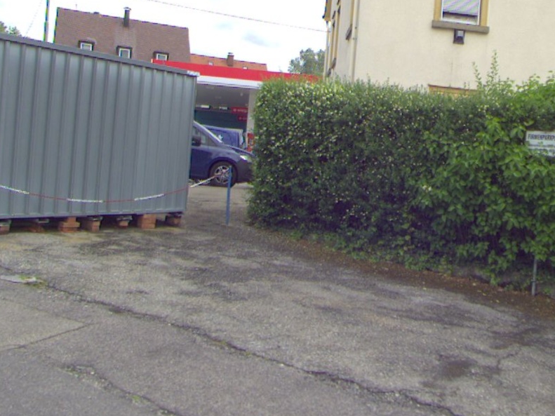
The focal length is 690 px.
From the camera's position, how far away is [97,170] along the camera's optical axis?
9.34 metres

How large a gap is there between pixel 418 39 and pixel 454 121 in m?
5.82

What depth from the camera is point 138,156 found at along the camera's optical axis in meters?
9.81

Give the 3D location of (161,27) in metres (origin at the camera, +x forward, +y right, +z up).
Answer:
(70.57, -11.57, 17.57)

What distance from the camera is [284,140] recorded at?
35.5 ft

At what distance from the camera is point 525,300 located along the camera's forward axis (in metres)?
7.94

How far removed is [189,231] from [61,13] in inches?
2502

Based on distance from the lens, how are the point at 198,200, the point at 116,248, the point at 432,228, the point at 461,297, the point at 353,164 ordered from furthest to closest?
the point at 198,200 → the point at 353,164 → the point at 432,228 → the point at 116,248 → the point at 461,297

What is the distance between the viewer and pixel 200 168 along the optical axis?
1783 centimetres

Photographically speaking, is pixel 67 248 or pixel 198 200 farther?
pixel 198 200

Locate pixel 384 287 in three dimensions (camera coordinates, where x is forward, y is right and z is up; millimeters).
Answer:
(7959, 1240, -879)

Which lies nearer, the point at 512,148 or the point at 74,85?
the point at 512,148

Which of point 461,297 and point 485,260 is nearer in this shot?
point 461,297

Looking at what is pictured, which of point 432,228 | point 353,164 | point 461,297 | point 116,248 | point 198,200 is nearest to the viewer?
point 461,297

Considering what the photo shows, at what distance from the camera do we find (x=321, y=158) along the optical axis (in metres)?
10.5

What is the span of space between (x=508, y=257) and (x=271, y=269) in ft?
9.94

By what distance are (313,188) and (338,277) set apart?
2.53 m

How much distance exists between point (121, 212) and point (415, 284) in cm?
409

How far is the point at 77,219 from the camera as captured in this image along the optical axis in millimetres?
9293

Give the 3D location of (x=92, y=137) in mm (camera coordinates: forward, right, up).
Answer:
(9158, -2357, 887)

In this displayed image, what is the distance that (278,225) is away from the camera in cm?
1128

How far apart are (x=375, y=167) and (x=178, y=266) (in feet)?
11.5

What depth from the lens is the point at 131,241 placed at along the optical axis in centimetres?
892
